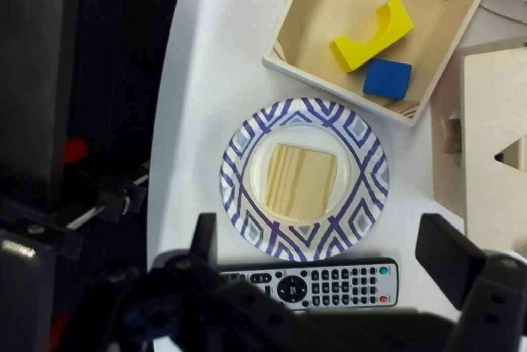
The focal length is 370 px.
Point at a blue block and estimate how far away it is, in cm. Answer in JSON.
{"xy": [388, 79], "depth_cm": 32.2}
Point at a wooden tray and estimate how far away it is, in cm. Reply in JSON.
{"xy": [317, 25], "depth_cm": 33.1}
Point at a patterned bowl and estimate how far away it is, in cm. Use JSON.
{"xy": [235, 178], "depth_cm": 34.6}
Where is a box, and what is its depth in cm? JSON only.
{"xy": [487, 203], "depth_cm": 23.5}
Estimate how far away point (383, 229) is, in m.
0.371
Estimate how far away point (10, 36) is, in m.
0.213
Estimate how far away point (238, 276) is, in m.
0.369
